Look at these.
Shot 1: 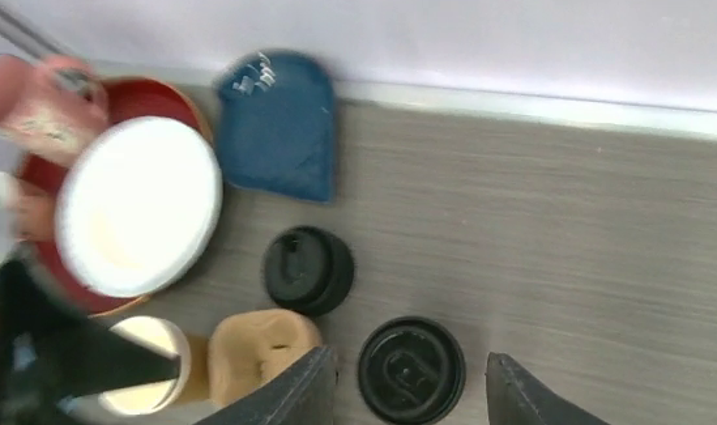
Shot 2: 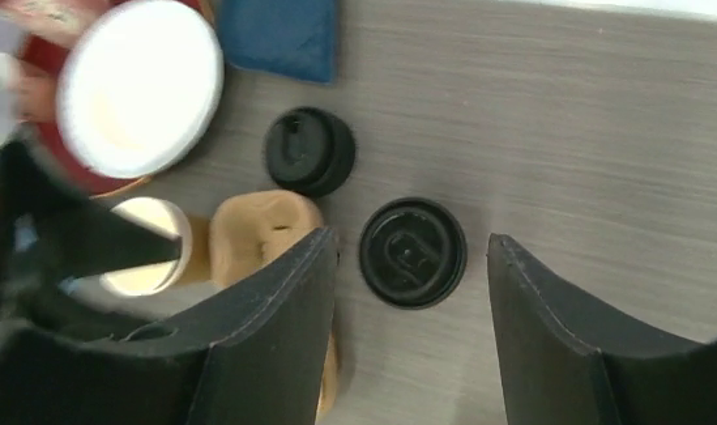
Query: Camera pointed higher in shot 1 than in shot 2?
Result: Yes.
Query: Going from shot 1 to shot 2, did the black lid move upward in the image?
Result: Yes.
